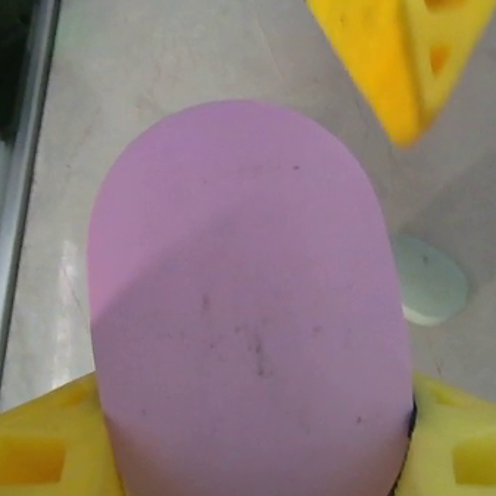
Operator: Pushing the pale green case seen at <427, 281> leftward: does that bring it nearer the image centre?
a) no b) yes
Robot: b
Operator: Pulling the pale green case seen at <427, 281> toward the side edge of the photo it's farthest from: left or right?
a) left b) right
Robot: a
